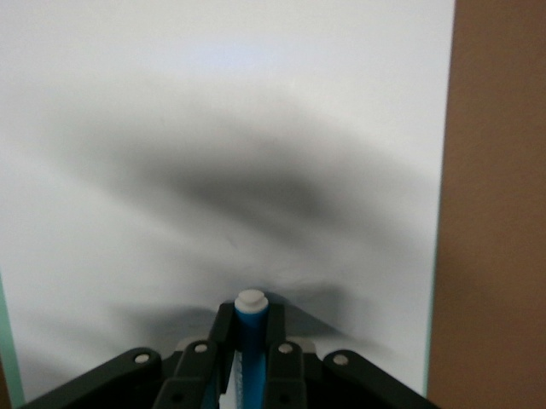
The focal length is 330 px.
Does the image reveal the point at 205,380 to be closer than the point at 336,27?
Yes

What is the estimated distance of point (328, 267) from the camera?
0.159 m

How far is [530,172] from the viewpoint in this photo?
151 millimetres

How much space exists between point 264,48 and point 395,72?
5.7 cm

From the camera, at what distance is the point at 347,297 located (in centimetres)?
16.2

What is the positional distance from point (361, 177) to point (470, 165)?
51 mm

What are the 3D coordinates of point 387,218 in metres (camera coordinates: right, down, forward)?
(0.053, 0.006, 0.154)

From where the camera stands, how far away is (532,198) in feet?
0.503

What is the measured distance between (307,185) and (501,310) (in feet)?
0.386

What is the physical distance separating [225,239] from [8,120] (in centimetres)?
11.1

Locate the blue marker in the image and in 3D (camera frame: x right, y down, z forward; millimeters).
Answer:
(251, 341), at (-11, 60, 146)

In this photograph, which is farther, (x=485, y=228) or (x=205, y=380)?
(x=485, y=228)

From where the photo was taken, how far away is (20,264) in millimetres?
160

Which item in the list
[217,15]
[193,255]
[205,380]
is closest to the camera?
[205,380]

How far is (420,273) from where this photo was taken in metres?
0.159

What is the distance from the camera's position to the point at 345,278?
160 millimetres

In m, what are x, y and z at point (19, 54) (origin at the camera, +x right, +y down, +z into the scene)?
(-0.110, -0.065, 0.141)

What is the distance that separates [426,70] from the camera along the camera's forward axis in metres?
0.141
